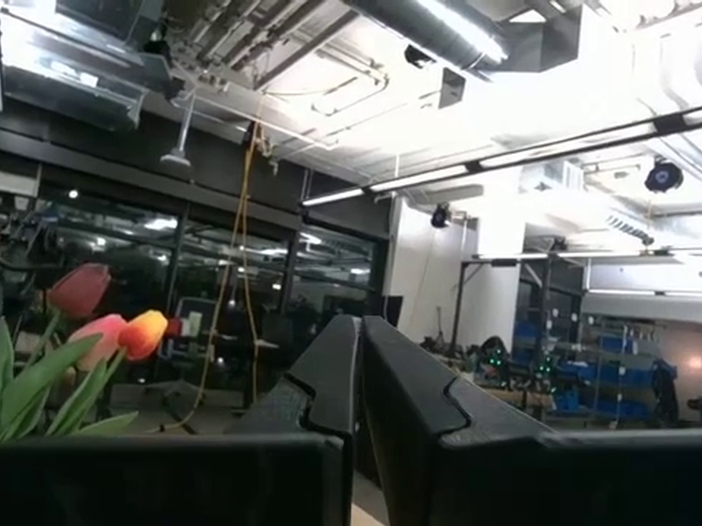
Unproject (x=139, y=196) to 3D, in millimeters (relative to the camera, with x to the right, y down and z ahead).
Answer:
(-2062, -649, 4502)

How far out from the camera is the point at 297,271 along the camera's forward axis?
5045 mm

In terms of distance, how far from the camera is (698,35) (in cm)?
262.2

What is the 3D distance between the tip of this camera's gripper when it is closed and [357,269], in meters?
5.187

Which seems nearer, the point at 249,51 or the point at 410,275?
the point at 249,51

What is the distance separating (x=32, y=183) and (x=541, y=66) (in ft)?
13.677

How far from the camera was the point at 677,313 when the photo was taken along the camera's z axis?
4873mm

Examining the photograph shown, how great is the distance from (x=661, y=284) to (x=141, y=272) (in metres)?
5.214

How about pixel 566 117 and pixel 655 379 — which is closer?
pixel 566 117

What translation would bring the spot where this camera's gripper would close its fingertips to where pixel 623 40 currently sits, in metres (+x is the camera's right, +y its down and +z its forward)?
(1.507, -1.256, 2.578)

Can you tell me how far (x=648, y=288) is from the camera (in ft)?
16.456

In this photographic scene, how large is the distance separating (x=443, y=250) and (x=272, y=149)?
6.903 feet

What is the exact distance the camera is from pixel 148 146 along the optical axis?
4494 mm

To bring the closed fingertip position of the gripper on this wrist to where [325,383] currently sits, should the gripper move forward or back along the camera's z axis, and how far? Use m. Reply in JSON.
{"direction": "back", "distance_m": 0.037}

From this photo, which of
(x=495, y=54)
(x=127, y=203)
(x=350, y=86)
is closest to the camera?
(x=495, y=54)

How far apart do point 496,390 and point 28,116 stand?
4.519 metres

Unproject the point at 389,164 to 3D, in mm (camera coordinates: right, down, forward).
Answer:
(371, -968, 4676)

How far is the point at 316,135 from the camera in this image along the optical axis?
4368 millimetres

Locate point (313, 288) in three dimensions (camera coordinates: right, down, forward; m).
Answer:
(-0.408, 0.272, 5.092)

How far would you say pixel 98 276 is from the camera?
37.7cm

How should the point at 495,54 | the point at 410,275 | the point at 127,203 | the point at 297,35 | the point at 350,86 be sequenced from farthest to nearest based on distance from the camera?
the point at 410,275 → the point at 127,203 → the point at 350,86 → the point at 297,35 → the point at 495,54

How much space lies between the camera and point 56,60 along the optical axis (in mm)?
3361

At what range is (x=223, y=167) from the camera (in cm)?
481.5

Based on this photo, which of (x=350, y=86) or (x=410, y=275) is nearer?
(x=350, y=86)

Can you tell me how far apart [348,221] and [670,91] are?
3.166 m

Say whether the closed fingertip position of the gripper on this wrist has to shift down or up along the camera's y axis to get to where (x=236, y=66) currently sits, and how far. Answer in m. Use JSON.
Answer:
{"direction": "up", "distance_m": 1.476}

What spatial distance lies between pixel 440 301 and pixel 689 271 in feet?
8.156
